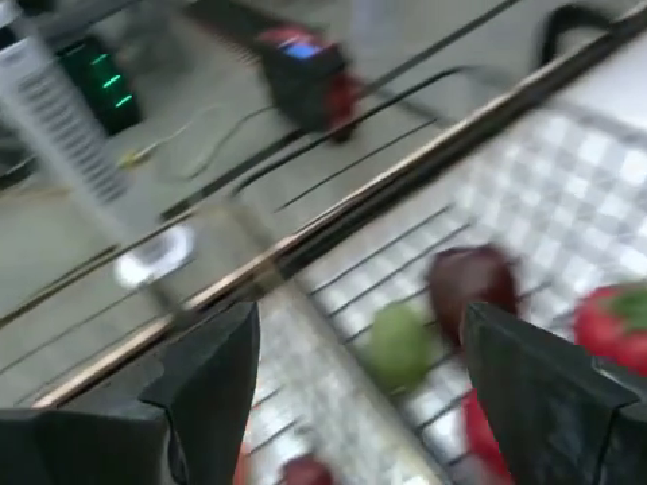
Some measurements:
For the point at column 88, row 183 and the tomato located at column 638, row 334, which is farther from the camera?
It would be the point at column 88, row 183.
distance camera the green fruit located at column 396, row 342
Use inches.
That's 11.4 in.
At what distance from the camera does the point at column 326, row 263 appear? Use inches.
The point at column 326, row 263 sits about 15.7 in away.
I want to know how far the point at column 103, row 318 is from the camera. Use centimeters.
Depth: 156.0 cm.
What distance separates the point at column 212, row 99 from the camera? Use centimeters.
The depth is 241.1 cm.
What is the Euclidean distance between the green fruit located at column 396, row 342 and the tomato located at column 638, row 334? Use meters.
0.137 m
